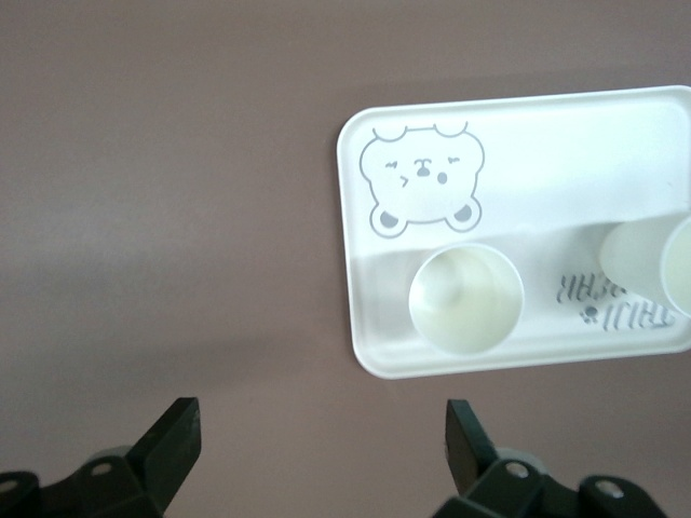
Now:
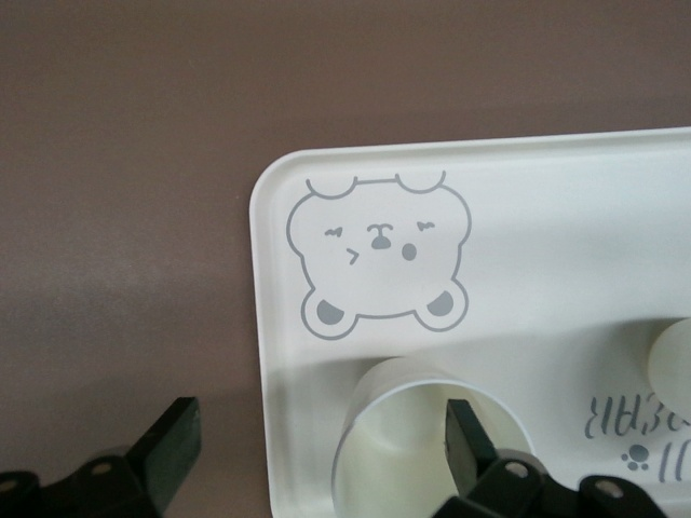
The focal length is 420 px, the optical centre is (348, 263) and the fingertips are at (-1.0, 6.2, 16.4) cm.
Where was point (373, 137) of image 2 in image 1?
[417, 98]
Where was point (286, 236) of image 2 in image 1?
[359, 168]
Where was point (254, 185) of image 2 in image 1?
[339, 133]
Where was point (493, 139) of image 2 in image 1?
[501, 98]
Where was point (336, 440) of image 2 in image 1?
[393, 304]
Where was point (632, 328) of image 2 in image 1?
[589, 229]
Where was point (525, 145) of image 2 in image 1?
[523, 102]
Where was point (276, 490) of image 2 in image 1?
[355, 337]
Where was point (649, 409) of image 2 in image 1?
[600, 283]
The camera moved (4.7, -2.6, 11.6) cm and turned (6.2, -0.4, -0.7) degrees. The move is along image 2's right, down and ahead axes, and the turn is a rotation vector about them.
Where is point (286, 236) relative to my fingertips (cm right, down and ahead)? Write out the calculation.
In image 1: (359, 168)
Lens distortion: small
With the camera's turn undone = (359, 168) rotated by (-6.2, 0.4, 0.7) degrees = (363, 215)
Parallax in x = 363 - 286 = 77 px
Pixels from centre = 363 - 348 = 15 px
Depth = (focal length * move right - pixels from centre * move ahead) / parallax = (420 * 4.7 - 15 * 11.6) / 77 = (1974 - 174) / 77 = 1800 / 77 = 23.4 cm
Right of the camera = (x - centre x) * depth / focal length = (286 - 348) * 23.4 / 420 = -3.5 cm
Down from the camera = (y - centre y) * depth / focal length = (236 - 263) * 23.4 / 420 = -1.5 cm
Offset = (right, down, depth) - fingertips = (-3.5, -1.5, 23.4) - (-1.0, 6.2, 16.4) = (-2.5, -7.7, 7.0) cm
Between the fingers? no
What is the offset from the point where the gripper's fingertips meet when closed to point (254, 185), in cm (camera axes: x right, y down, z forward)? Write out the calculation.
In image 1: (339, 133)
Lens distortion: small
With the camera's turn undone = (339, 133) rotated by (-6.2, 0.4, 0.7) degrees = (343, 181)
Parallax in x = 343 - 254 = 89 px
Pixels from centre = 343 - 348 = -5 px
Depth = (focal length * move right - pixels from centre * move ahead) / parallax = (420 * 4.7 - (-5) * 11.6) / 89 = (1974 - (-58)) / 89 = 2032 / 89 = 22.8 cm
Right of the camera = (x - centre x) * depth / focal length = (254 - 348) * 22.8 / 420 = -5.1 cm
Down from the camera = (y - centre y) * depth / focal length = (185 - 263) * 22.8 / 420 = -4.2 cm
Offset = (right, down, depth) - fingertips = (-5.1, -4.2, 22.8) - (-1.0, 6.2, 16.4) = (-4.1, -10.4, 6.4) cm
Between the fingers? no
